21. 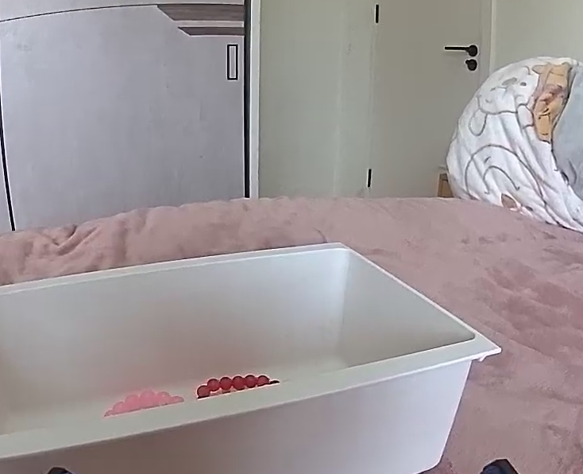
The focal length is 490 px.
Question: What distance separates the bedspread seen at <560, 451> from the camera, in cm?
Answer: 28.7 cm from the camera.

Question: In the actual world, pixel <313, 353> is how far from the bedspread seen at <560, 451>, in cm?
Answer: Estimated: 21.7 cm.

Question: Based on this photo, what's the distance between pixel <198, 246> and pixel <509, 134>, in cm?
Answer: Straight line: 68.6 cm.

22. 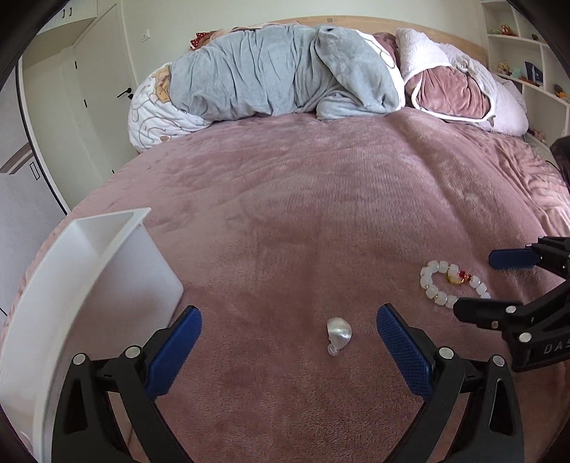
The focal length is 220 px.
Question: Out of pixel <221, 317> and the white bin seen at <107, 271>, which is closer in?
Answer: The closer one is the white bin seen at <107, 271>.

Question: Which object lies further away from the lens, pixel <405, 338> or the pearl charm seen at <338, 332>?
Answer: It would be the pearl charm seen at <338, 332>.

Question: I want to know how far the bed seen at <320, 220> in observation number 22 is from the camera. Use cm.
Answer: I'd say 23.2 cm.

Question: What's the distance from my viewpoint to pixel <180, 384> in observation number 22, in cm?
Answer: 13.2 cm, roughly.

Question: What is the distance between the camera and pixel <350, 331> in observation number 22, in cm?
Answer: About 13.9 cm from the camera.

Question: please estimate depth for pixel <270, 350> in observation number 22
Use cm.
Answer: Approximately 14.6 cm.

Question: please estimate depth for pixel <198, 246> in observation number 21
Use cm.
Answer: The camera is 58.7 cm from pixel <198, 246> in observation number 21.

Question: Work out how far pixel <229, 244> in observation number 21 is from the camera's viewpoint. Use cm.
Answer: Close to 60.3 cm.

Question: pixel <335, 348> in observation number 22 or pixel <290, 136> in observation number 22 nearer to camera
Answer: Pixel <335, 348> in observation number 22 is nearer.

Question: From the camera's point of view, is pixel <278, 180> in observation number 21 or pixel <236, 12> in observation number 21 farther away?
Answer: Farther: pixel <278, 180> in observation number 21

